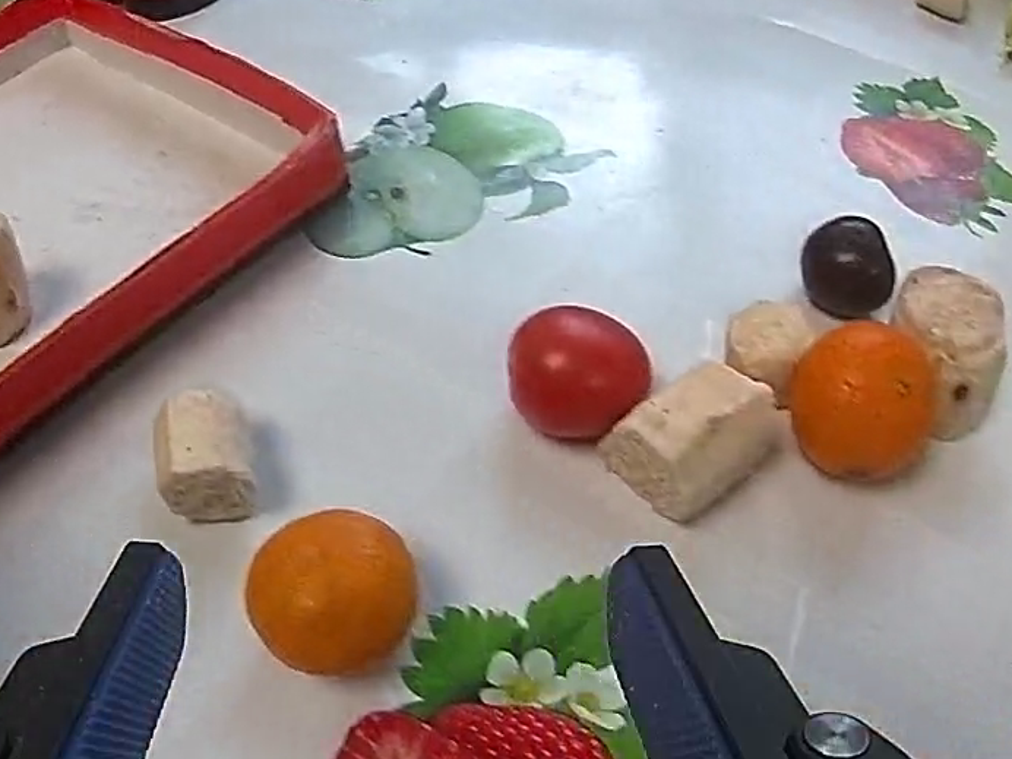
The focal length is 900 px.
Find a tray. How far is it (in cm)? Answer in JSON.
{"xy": [144, 158], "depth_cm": 31.4}
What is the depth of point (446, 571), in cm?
19.7
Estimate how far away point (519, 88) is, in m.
0.320
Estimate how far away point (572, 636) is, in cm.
18.3
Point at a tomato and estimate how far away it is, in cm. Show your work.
Pixel: (574, 369)
Edges: (522, 414), (623, 325)
Apparent size = sqrt((623 - 522)^2 + (414 - 325)^2) = 135 px
True size ≈ 3.1 cm
Distance from the camera = focal length * true size / apparent size = 900 * 3.1 / 135 = 20.7 cm
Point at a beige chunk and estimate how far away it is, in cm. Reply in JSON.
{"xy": [712, 421], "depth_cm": 18.2}
